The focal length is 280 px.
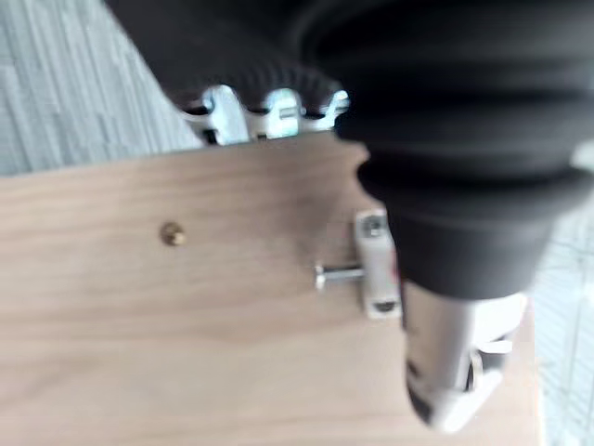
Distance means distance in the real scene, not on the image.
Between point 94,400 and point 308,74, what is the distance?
0.354 feet

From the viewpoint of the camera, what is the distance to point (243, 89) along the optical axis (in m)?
0.080

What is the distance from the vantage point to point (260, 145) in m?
0.075

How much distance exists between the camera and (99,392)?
0.264ft

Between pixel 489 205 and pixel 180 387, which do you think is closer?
pixel 489 205

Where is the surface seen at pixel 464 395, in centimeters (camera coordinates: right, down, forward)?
(3.7, 3.8, 6.4)

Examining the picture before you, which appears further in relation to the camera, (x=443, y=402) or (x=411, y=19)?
(x=443, y=402)

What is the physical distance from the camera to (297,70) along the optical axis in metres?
0.068

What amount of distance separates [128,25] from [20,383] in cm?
12.1

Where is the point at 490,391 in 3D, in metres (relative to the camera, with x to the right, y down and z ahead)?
(0.061, 0.052, 0.090)

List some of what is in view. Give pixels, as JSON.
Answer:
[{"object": "small latch", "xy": [370, 264]}]

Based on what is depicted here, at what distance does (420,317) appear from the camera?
0.064 m

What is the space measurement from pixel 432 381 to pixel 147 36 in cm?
10.4

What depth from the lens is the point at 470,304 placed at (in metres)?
0.057

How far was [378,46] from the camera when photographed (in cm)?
4.5

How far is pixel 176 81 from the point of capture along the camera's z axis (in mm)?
79

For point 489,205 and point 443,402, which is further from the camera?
point 443,402

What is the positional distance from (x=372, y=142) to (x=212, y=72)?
0.169 feet
